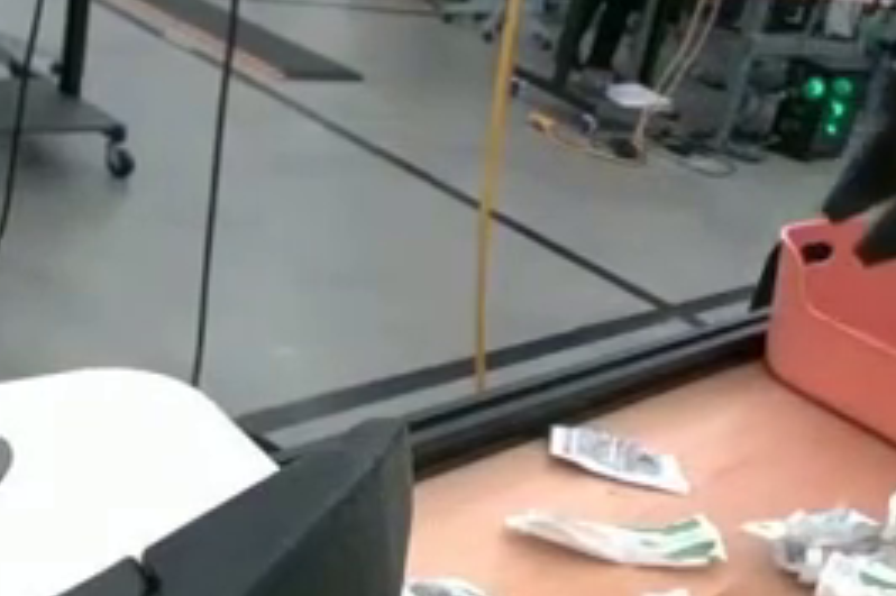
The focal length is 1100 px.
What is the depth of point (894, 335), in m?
0.67
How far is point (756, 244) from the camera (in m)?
3.48
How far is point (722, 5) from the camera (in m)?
4.51
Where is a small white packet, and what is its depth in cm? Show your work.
Position in the image: (611, 456)
Opposite edges: (550, 436), (684, 480)
Span in the image = sqrt((684 - 550)^2 + (480 - 436)^2) = 141 px
Real span ≈ 6.0 cm
Depth = focal length * real span / span in the image = 1100 * 6.0 / 141 = 46.8 cm
